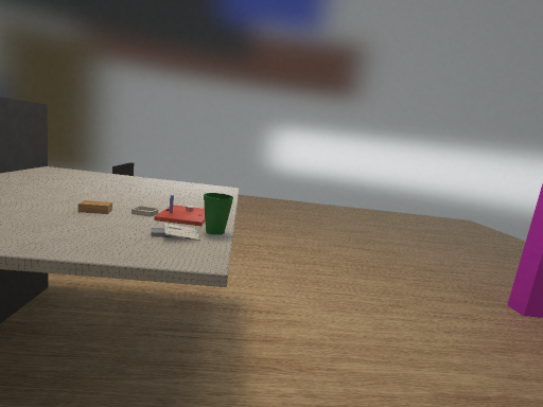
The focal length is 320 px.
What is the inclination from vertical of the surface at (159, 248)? 90 deg
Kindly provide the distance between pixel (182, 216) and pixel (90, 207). 0.278 m
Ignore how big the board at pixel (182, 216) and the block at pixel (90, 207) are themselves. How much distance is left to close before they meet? 0.147 m
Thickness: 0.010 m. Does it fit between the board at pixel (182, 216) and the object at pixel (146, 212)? Yep
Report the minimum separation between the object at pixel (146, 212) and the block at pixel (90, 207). 0.063 m
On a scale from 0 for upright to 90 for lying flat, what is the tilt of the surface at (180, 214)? 87 deg
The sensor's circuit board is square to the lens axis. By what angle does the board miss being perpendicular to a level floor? 11 deg
